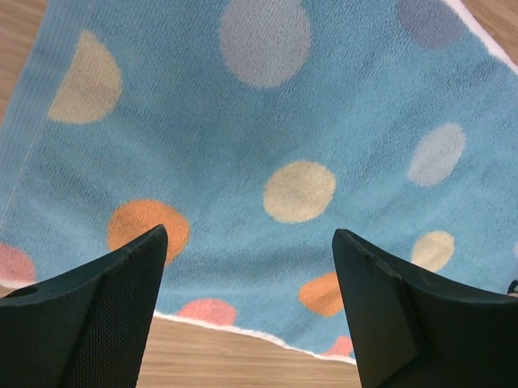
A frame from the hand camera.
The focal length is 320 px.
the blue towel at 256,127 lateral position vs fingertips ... right 0.2 centimeters
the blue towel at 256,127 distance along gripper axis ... 5.8 centimeters
